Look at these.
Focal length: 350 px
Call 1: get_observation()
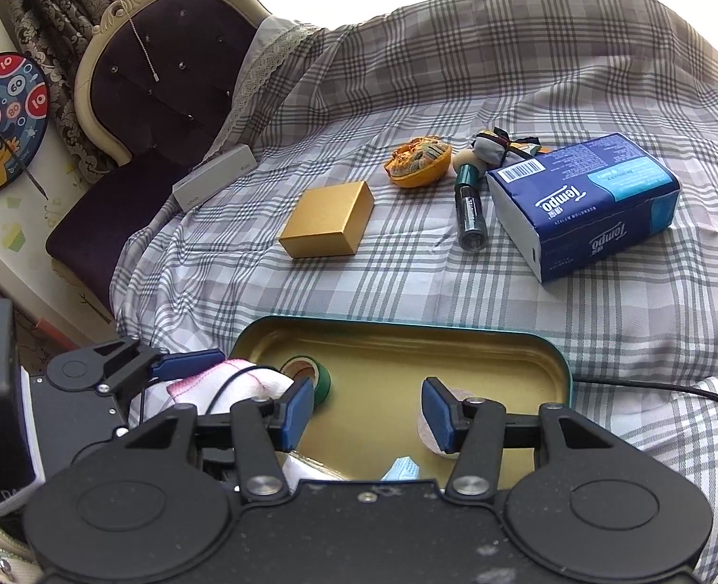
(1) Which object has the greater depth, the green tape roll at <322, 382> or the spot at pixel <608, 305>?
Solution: green tape roll at <322, 382>
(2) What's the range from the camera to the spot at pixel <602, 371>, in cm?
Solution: 21.8
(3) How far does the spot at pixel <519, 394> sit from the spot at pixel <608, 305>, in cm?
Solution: 10.6
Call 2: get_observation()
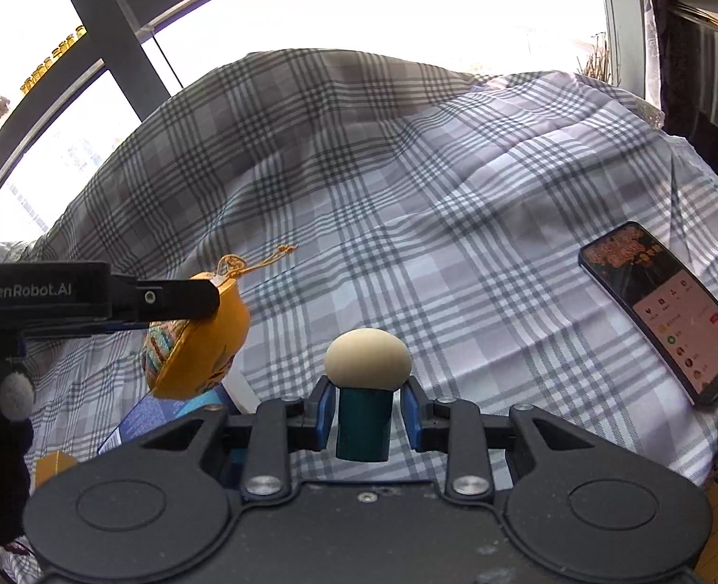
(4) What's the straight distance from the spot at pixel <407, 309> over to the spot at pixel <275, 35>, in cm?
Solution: 56.8
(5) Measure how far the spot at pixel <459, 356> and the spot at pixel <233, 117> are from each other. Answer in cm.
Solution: 41.7
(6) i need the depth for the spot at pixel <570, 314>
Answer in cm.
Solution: 22.9
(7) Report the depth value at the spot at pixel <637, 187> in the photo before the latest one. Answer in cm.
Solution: 21.2
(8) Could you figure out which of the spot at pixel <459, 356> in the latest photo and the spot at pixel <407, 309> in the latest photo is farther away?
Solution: spot at pixel <407, 309> in the latest photo
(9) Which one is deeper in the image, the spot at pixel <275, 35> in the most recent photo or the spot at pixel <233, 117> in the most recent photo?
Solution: spot at pixel <275, 35> in the most recent photo
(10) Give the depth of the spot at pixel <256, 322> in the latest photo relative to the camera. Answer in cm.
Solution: 34.6
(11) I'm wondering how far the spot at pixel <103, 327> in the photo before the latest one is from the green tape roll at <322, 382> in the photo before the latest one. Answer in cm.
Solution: 84.9
